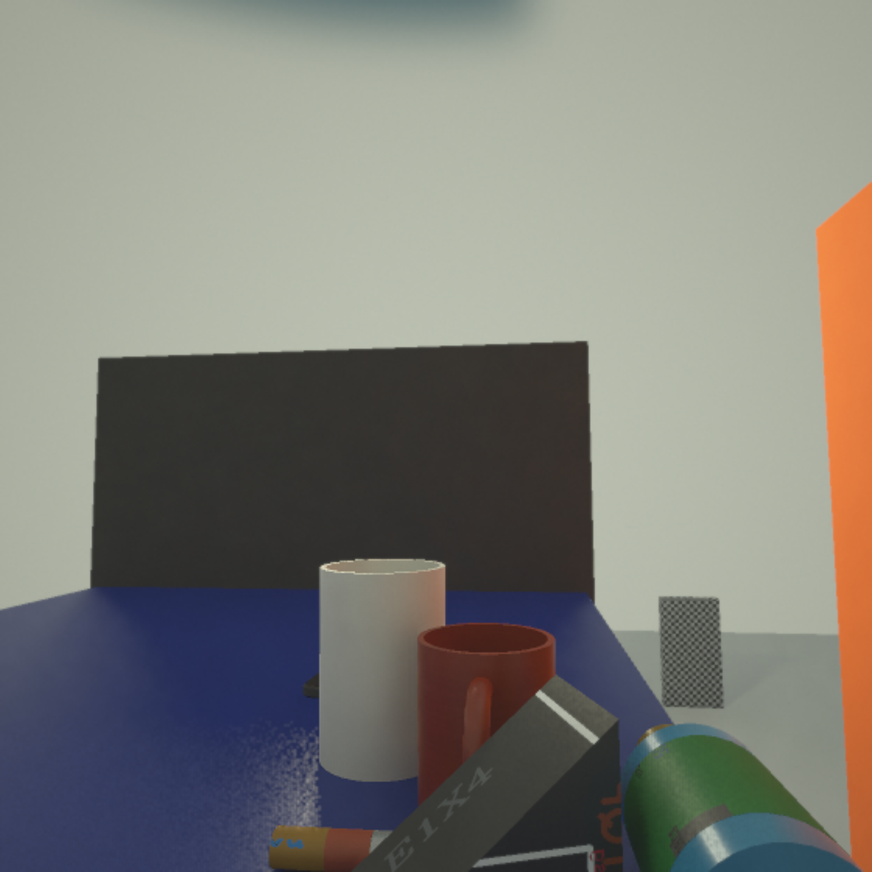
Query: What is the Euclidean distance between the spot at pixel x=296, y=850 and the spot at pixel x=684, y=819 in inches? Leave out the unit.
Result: 6
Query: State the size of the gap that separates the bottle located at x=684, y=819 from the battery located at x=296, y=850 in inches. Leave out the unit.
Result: 3
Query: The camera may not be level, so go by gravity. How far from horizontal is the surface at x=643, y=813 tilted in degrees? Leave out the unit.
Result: 67
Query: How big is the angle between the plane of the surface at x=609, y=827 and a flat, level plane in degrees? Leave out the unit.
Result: 90
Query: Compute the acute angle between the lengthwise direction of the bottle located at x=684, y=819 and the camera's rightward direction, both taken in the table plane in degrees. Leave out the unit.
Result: 84
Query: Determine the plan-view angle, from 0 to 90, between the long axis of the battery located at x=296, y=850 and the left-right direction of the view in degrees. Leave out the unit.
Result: 6
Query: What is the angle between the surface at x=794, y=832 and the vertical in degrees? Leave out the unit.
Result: 80
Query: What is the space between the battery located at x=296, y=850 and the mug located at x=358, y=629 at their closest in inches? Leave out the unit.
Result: 3
